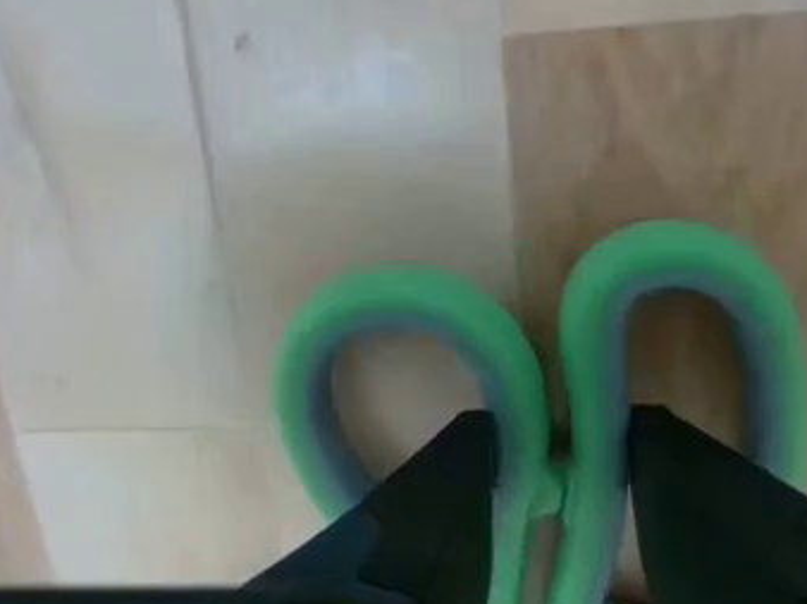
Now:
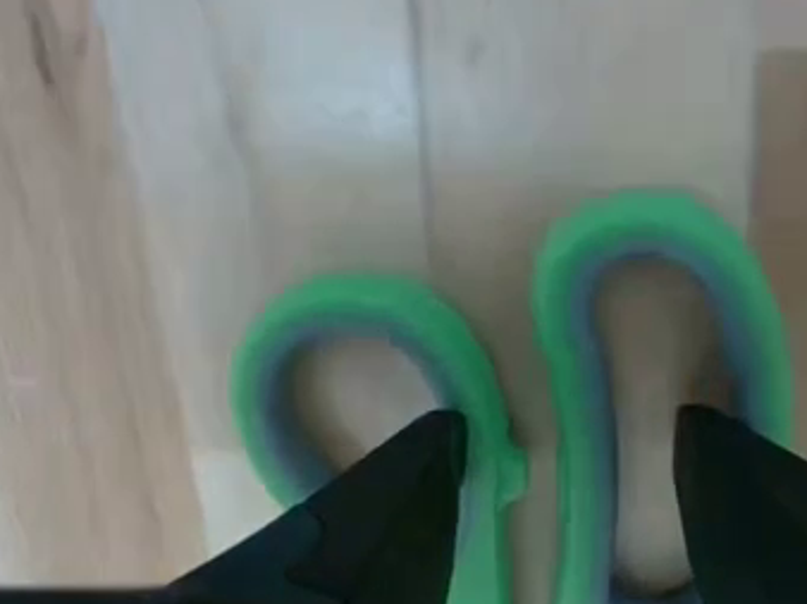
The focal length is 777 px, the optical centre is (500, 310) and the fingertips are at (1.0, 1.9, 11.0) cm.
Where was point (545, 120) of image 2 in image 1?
[315, 105]
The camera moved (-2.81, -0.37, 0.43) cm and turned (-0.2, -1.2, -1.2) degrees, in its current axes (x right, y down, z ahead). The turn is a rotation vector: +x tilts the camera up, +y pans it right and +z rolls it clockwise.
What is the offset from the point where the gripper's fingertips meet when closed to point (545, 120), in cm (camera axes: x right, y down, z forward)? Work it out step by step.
Match in image 1: (315, 105)
Lens distortion: small
Corrected for the turn = (315, 105) rotated by (0.2, 1.2, 1.2) degrees = (336, 99)
Parallax in x = 336 - 545 = -209 px
Pixels from centre = 336 - 500 = -164 px
Depth = (focal length * move right - pixels from centre * move ahead) / parallax = (777 * (-2.81) - (-164) * 0.43) / (-209) = (-2183.37 - (-70.52)) / (-209) = -2112.85 / (-209) = 10.1 cm
Right of the camera = (x - centre x) * depth / focal length = (545 - 500) * 10.1 / 777 = 0.6 cm
Down from the camera = (y - centre y) * depth / focal length = (120 - 310) * 10.1 / 777 = -2.5 cm
Offset = (right, down, depth) - fingertips = (0.6, -2.5, 10.1) - (1.0, 1.9, 11.0) = (-0.4, -4.4, -0.9) cm
Between the fingers? no
